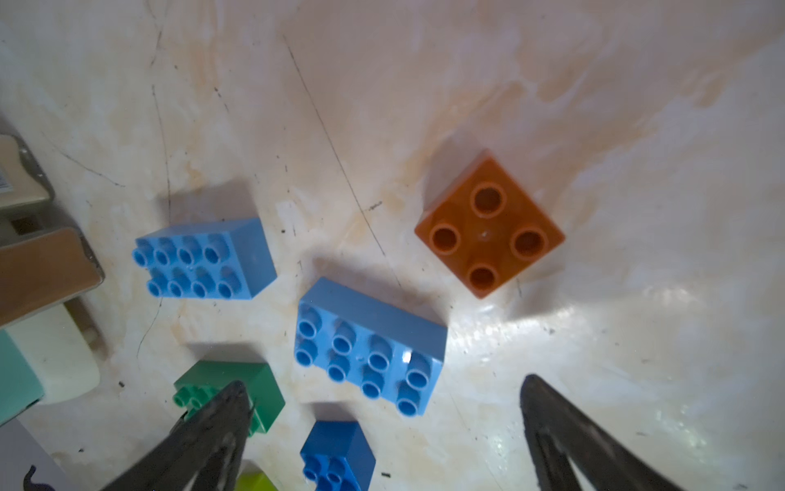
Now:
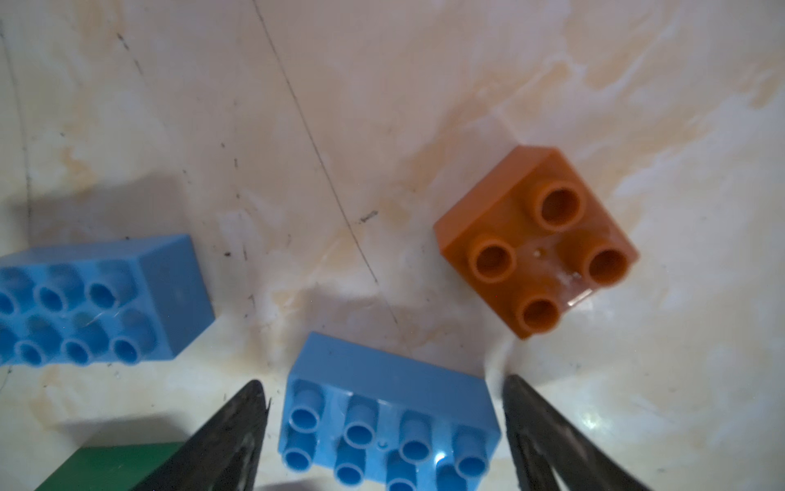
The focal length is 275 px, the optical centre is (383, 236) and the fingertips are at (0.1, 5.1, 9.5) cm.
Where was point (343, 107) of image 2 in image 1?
[354, 126]
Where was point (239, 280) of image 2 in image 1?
[291, 249]
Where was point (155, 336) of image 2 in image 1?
[241, 282]
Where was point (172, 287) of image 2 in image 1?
[249, 252]
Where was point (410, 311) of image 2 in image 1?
[410, 277]
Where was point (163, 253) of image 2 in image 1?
[244, 229]
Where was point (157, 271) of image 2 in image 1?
[240, 241]
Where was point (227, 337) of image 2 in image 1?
[285, 290]
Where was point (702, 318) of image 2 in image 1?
[667, 297]
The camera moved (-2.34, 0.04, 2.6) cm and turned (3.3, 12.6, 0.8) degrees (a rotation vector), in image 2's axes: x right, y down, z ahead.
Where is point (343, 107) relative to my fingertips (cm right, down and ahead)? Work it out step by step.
Same point in image 1: (354, 126)
Lens distortion: small
Without the rotation = (354, 126) rotated by (-3.3, -12.6, -0.8) degrees = (290, 140)
Parallax in x = 290 - 343 = -53 px
Pixels from centre = 290 - 383 = -93 px
Depth = (focal length * move right - pixels from centre * move ahead) / parallax = (275 * (-2.34) - (-93) * 2.6) / (-53) = (-643.5 - (-241.8)) / (-53) = -401.7 / (-53) = 7.6 cm
Right of the camera: about -1.1 cm
Down from the camera: about -3.3 cm
Offset = (right, down, depth) - fingertips = (-1.1, -3.3, 7.6) - (0.1, 5.1, 9.5) = (-1.2, -8.4, -1.9) cm
Between the fingers? no
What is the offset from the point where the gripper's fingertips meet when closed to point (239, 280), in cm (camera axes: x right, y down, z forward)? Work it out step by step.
Same point in image 1: (291, 249)
Lens distortion: small
Without the rotation = (291, 249) rotated by (-3.3, -12.6, -0.8) degrees = (217, 269)
Parallax in x = 217 - 239 = -22 px
Pixels from centre = 217 - 383 = -166 px
Depth = (focal length * move right - pixels from centre * move ahead) / parallax = (275 * (-2.34) - (-166) * 2.6) / (-22) = (-643.5 - (-431.6)) / (-22) = -211.9 / (-22) = 9.6 cm
Right of the camera = (x - centre x) * depth / focal length = (239 - 383) * 9.6 / 275 = -5.0 cm
Down from the camera = (y - centre y) * depth / focal length = (280 - 236) * 9.6 / 275 = 1.5 cm
Offset = (right, down, depth) - fingertips = (-5.0, 1.5, 9.6) - (0.1, 5.1, 9.5) = (-5.1, -3.6, 0.1) cm
Between the fingers? no
